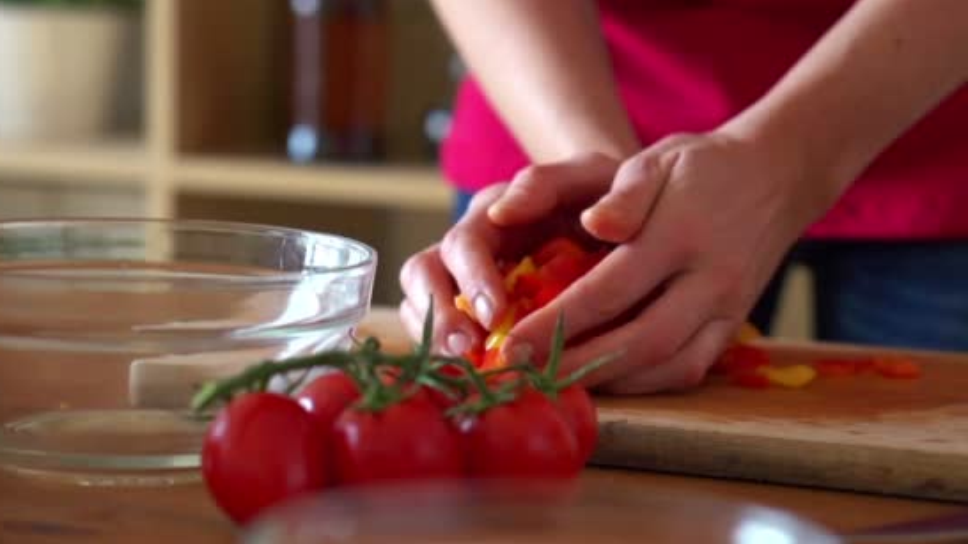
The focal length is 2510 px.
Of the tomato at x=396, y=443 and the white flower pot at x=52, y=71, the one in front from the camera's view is the tomato.
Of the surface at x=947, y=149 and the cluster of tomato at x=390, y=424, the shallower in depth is the cluster of tomato at x=390, y=424.
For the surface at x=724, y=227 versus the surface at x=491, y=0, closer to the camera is the surface at x=724, y=227.
